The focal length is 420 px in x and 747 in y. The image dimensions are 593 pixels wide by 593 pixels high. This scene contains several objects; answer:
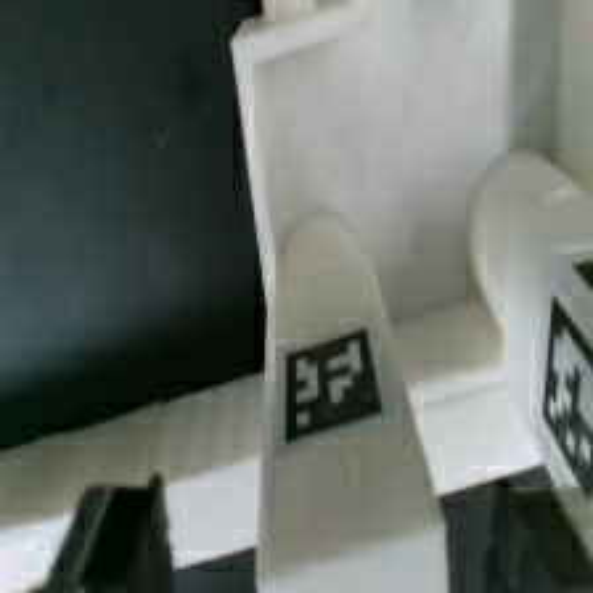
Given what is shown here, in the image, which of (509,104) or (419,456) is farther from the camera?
(509,104)

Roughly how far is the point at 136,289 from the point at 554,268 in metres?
0.130

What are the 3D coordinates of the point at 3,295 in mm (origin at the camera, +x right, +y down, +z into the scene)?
(-106, 1, 150)

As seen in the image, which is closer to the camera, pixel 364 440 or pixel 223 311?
pixel 364 440

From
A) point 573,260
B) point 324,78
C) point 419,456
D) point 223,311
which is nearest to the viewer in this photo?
point 419,456

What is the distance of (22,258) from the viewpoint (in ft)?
0.481

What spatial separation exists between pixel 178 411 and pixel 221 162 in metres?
0.055

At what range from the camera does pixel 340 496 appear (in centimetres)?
7.3

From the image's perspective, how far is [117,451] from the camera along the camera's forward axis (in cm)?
15.0

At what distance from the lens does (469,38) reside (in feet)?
0.430

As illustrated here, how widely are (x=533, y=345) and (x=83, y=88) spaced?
140 mm

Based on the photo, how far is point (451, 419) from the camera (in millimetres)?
133

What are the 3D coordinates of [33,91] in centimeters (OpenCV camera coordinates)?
(-8.5, -3.6, 13.3)

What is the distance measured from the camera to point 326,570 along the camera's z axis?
0.066m

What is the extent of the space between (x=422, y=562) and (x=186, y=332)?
0.357 ft

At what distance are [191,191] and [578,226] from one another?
0.374 ft

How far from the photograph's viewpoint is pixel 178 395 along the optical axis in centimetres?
16.1

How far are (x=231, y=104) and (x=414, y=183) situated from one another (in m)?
0.063

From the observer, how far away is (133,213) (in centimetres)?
14.4

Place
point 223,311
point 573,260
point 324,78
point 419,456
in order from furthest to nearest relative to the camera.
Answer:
point 223,311
point 324,78
point 573,260
point 419,456

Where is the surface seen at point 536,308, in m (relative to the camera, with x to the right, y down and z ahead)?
(0.060, 0.002, 0.108)

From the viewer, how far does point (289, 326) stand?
109 millimetres

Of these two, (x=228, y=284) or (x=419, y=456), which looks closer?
(x=419, y=456)
